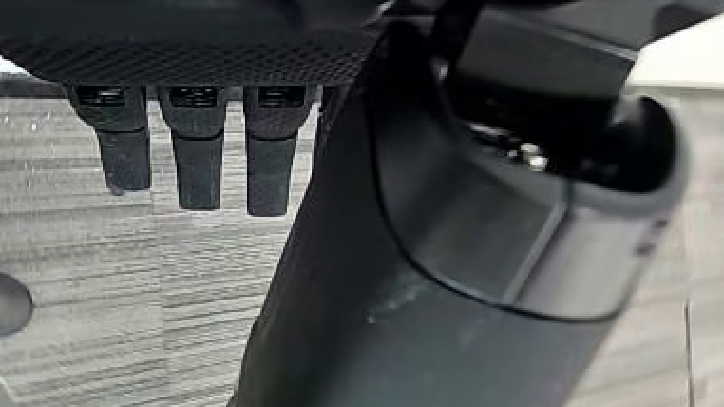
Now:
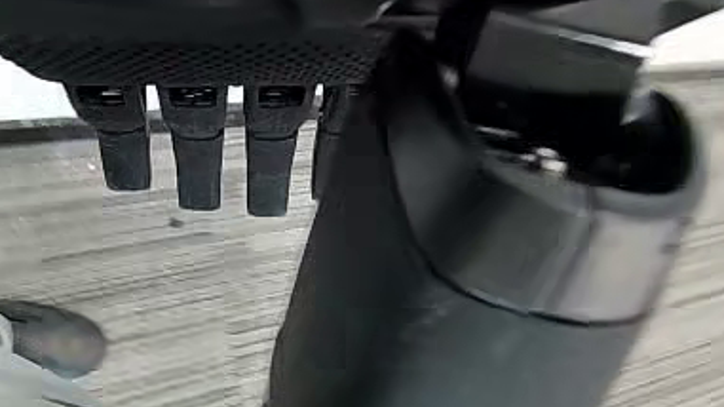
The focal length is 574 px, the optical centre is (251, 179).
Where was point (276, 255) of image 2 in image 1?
[218, 233]
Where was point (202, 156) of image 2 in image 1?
on the gripper
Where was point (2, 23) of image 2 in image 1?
on the gripper
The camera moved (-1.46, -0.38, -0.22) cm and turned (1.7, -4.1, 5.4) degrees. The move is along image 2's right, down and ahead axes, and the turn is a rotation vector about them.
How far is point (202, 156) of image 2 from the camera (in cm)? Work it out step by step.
Match in image 1: it moves with the camera, so can't triangulate
Depth by eye ≈ 16.2 cm
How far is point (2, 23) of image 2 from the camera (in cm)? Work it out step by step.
Match in image 1: it moves with the camera, so can't triangulate
Depth by eye ≈ 6.4 cm
